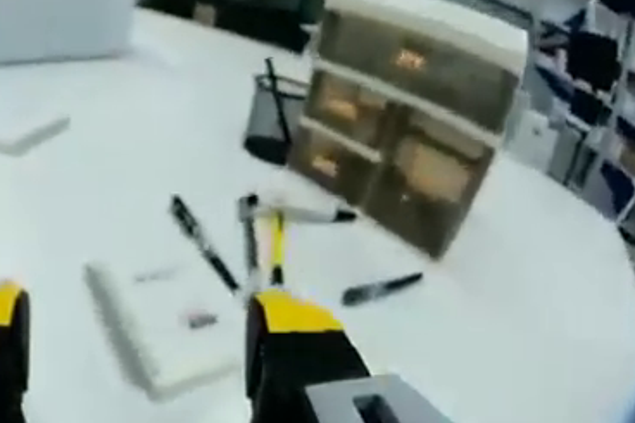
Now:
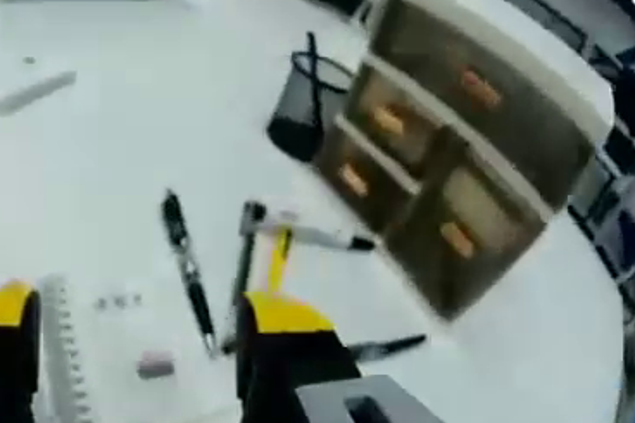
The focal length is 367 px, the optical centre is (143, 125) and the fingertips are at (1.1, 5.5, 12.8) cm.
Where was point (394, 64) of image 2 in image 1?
[339, 62]
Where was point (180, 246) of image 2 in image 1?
[193, 233]
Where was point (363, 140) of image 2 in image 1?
[325, 130]
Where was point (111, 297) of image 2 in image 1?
[146, 273]
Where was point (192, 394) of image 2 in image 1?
[234, 341]
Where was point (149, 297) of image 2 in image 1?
[178, 270]
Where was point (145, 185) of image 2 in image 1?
[151, 194]
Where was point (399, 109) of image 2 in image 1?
[350, 99]
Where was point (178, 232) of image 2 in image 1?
[189, 223]
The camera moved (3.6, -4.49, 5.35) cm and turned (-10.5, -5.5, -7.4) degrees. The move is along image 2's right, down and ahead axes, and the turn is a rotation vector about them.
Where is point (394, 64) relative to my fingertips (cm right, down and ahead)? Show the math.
Match in image 1: (339, 62)
Lens distortion: too large to triangulate
Depth: about 25.3 cm
Right of the camera: about 21.1 cm
Down from the camera: about -5.1 cm
From the fingertips = (right, down, depth) - fingertips = (21.1, -5.1, 25.3) - (1.1, 5.5, 12.8) = (20.0, -10.6, 12.5) cm
Between the fingers? no
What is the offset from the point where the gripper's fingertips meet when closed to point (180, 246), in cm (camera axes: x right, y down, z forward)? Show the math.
Match in image 1: (193, 233)
Lens distortion: small
Without the rotation = (193, 233) rotated by (10.5, 5.5, 7.4) degrees = (217, 172)
Shift in y = 172 - 246 = -74 px
Pixels from centre = 172 - 125 = 47 px
Depth = (focal length * move down - pixels from centre * move ahead) / shift = (367 * (-4.49) - 47 * 5.35) / (-74) = (-1647.83 - 251.45) / (-74) = -1899.28 / (-74) = 25.7 cm
Right of the camera: about 2.7 cm
Down from the camera: about 8.8 cm
From the fingertips = (right, down, depth) - fingertips = (2.7, 8.8, 25.7) - (1.1, 5.5, 12.8) = (1.6, 3.3, 12.9) cm
Between the fingers? no
